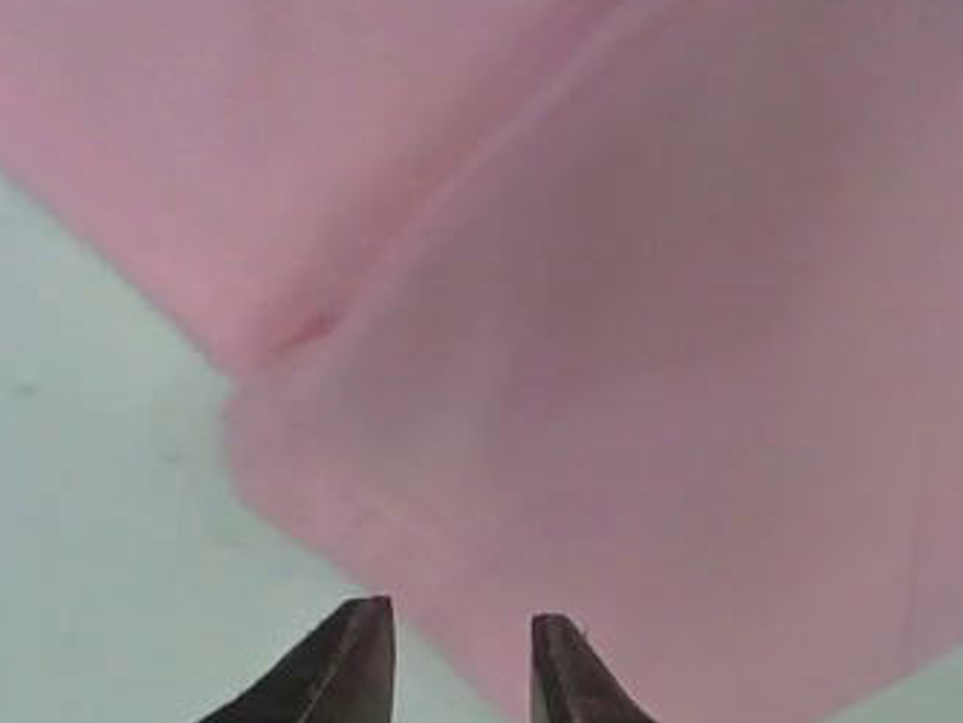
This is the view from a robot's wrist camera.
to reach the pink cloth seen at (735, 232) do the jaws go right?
Yep
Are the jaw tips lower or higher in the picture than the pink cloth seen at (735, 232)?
Lower
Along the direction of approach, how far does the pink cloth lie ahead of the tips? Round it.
Approx. 0.06 metres
